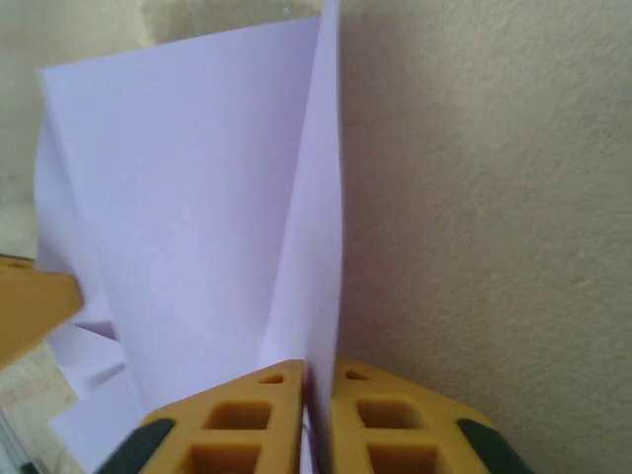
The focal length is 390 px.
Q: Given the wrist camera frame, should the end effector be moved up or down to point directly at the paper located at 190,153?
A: Up
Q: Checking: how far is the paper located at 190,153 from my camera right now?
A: Roughly 4.6 inches
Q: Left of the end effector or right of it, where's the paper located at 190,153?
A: Left
